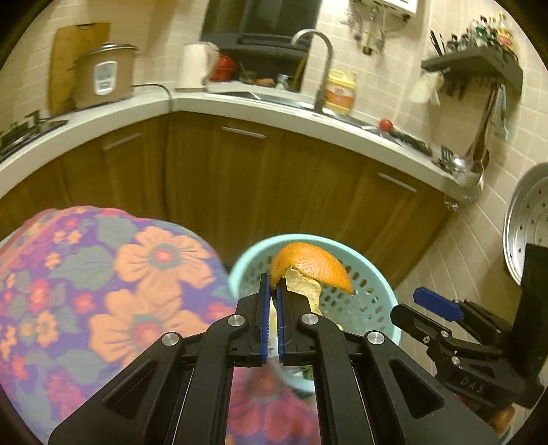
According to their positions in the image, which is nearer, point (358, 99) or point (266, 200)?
point (266, 200)

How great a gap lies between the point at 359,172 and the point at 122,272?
61.8 centimetres

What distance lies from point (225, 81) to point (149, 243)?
1.20m

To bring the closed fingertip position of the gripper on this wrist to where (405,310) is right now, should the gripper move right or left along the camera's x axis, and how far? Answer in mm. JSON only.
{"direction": "right", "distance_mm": 99}

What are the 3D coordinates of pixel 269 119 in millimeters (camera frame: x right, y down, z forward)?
(-14, -310, 556)

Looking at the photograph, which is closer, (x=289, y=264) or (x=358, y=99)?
(x=289, y=264)

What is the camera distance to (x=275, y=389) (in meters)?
0.14

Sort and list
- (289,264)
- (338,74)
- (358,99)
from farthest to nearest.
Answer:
1. (358,99)
2. (338,74)
3. (289,264)

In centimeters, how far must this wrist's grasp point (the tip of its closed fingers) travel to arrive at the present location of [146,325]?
13.1

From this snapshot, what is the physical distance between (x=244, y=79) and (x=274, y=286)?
1.27m

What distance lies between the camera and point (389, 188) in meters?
0.58

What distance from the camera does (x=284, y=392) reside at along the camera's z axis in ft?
0.45

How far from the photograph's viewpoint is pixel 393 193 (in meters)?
0.58

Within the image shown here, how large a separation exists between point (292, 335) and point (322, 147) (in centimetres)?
58.3

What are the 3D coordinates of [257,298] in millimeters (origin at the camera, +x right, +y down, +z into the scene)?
(-8, 35, 98)

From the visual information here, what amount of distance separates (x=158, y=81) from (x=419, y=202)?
1.37 metres

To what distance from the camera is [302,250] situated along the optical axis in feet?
0.40

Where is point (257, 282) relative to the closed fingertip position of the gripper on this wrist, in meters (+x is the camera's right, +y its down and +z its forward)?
(-0.030, 0.067, 0.240)

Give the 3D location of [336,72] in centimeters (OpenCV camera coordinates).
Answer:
(31.0, -76.5, 80.4)

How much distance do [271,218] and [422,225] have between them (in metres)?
0.56

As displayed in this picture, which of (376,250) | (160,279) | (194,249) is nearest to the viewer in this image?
(160,279)

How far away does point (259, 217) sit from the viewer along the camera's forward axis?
0.78 meters

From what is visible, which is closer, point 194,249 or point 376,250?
point 194,249

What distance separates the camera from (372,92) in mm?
847

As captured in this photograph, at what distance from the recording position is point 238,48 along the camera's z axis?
90.7 cm

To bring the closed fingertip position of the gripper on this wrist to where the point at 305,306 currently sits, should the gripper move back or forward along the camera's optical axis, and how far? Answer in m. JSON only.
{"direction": "back", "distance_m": 0.039}

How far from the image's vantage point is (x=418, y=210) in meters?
0.58
